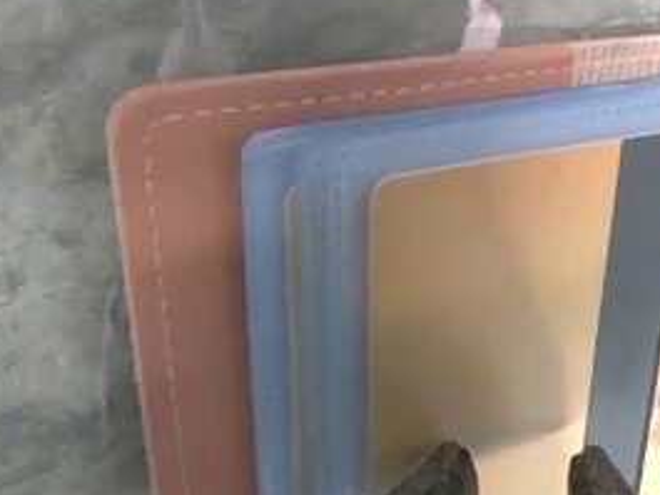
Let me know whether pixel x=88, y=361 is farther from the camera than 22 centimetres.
no

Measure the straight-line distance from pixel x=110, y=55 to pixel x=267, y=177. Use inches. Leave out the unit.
0.8

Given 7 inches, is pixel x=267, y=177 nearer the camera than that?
yes

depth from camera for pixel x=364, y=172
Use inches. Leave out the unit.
5.2

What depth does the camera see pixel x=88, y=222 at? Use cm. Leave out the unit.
13.0

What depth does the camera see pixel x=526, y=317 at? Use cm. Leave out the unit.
14.7

